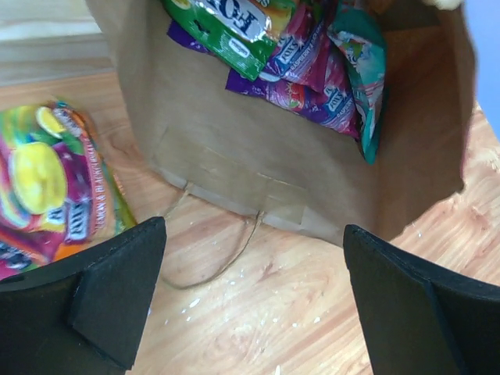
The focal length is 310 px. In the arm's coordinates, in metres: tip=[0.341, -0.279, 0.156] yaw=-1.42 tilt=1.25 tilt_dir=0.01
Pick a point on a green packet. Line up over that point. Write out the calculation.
Green packet: at (240, 30)
Going straight down, the gripper lands at: (194, 260)
Error right in the image: about 0.016 m
Error up in the image: about 0.225 m
Image right, in the arm's axes = (cos(yaw), sin(yaw)) = (cos(-1.42), sin(-1.42)) = (0.150, -0.989)
Image up, in the arm's axes = (-sin(yaw), cos(yaw)) = (0.989, 0.150)
Move = error right * image right + error up * image up = 0.016 * (0.150, -0.989) + 0.225 * (0.989, 0.150) = (0.225, 0.018) m
New position = tip + move = (0.341, -0.279) + (0.225, 0.018) = (0.566, -0.261) m
Distance to move = sqrt(0.225^2 + 0.018^2) = 0.226 m
Lined up to begin with (within 0.02 m)? 0.226 >= 0.02, so no
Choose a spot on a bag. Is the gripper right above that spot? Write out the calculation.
Bag: at (252, 158)
Going straight down, the gripper lands at: (194, 260)
Error right in the image: about 0.050 m
Error up in the image: about 0.108 m
Image right, in the arm's axes = (cos(yaw), sin(yaw)) = (cos(-1.42), sin(-1.42)) = (0.150, -0.989)
Image up, in the arm's axes = (-sin(yaw), cos(yaw)) = (0.989, 0.150)
Move = error right * image right + error up * image up = 0.050 * (0.150, -0.989) + 0.108 * (0.989, 0.150) = (0.114, -0.033) m
New position = tip + move = (0.341, -0.279) + (0.114, -0.033) = (0.455, -0.312) m
Distance to move = sqrt(0.114^2 + (-0.033)^2) = 0.119 m
Lined up (within 0.02 m)? 0.119 >= 0.02, so no
